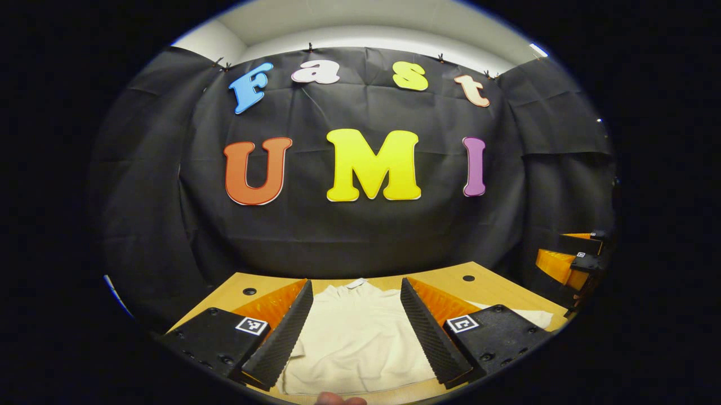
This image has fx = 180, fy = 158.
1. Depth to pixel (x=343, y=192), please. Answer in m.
0.65 metres.
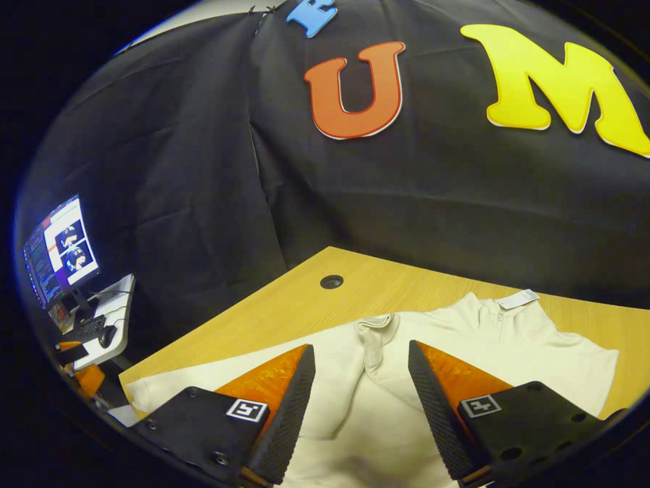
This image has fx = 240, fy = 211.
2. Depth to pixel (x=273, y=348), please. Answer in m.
0.38 metres.
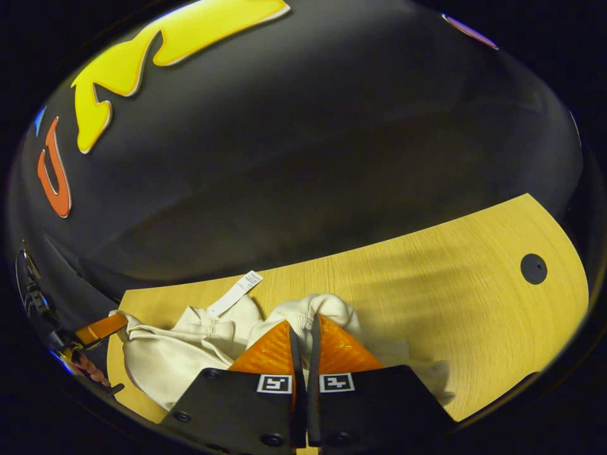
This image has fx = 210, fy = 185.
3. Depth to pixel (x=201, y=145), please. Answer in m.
0.19 metres.
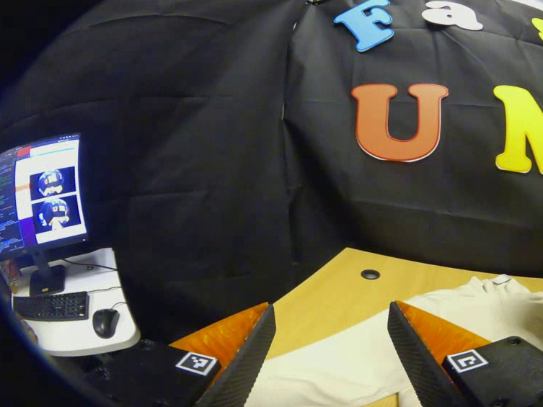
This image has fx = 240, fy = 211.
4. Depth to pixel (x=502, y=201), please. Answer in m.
0.40 metres.
